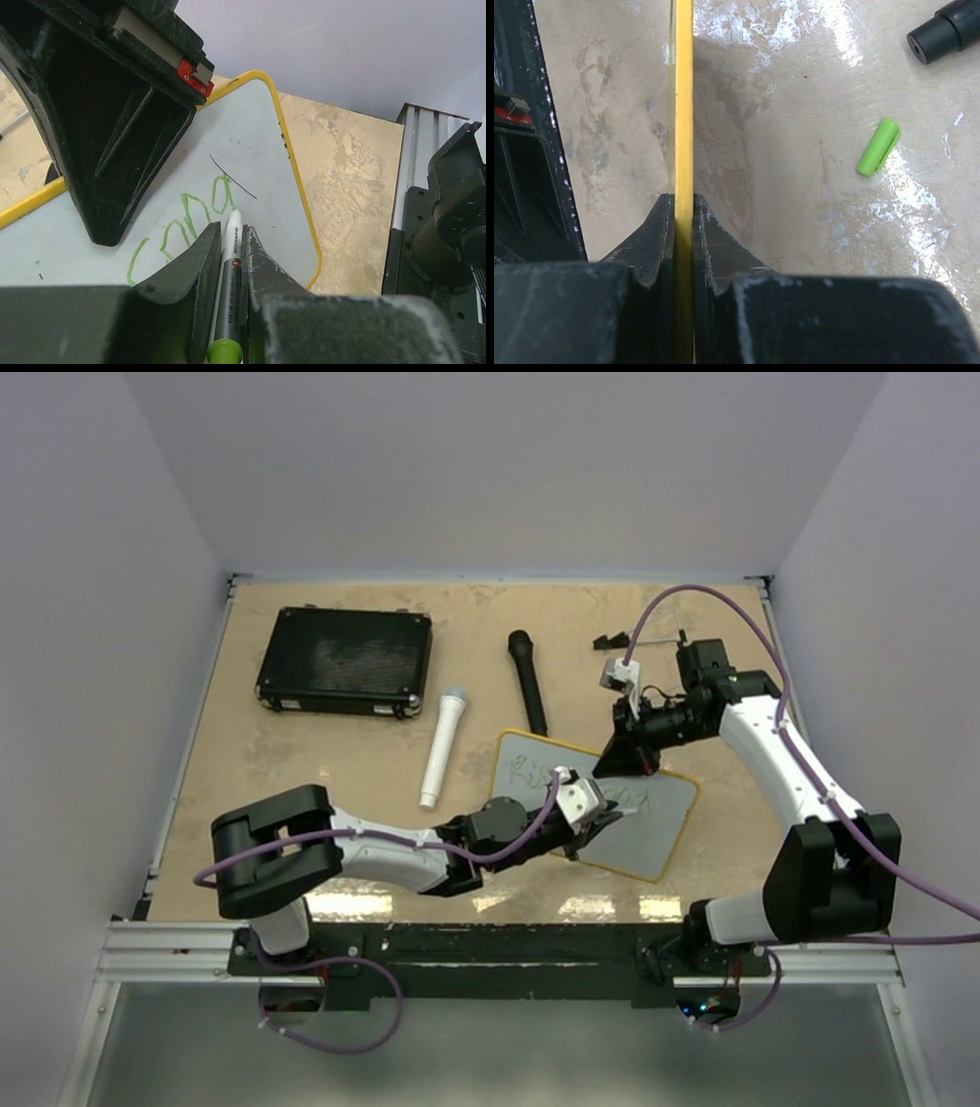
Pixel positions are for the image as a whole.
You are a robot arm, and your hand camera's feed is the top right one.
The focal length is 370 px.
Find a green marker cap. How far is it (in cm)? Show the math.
Location: (877, 146)
Endpoints: (865, 176), (895, 121)
Span in pixels = √((895 - 865)² + (176 - 121)²) = 63 px
Real span ≈ 4.2 cm
Depth = focal length × real span / span in pixels = 370 × 4.2 / 63 = 24.7 cm
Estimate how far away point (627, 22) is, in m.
0.36
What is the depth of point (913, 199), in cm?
25.0
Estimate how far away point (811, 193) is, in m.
0.28
